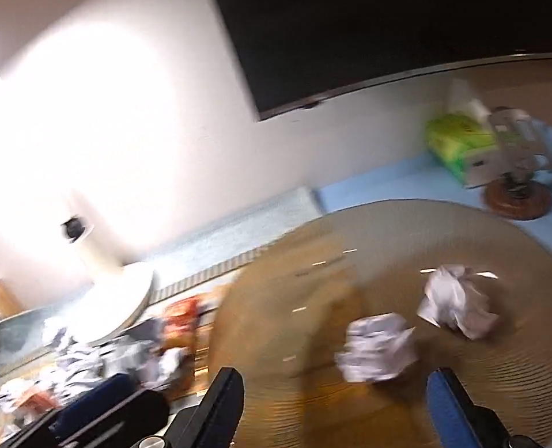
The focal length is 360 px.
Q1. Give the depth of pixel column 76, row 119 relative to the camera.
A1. 448 mm

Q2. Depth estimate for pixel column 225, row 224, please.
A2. 550 mm

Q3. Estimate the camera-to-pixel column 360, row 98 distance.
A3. 480 mm

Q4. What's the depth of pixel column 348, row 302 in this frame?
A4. 325 mm

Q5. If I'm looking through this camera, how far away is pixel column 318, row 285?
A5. 323 mm

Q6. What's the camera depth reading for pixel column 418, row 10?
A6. 320 mm

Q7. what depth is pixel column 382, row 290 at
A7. 315 mm

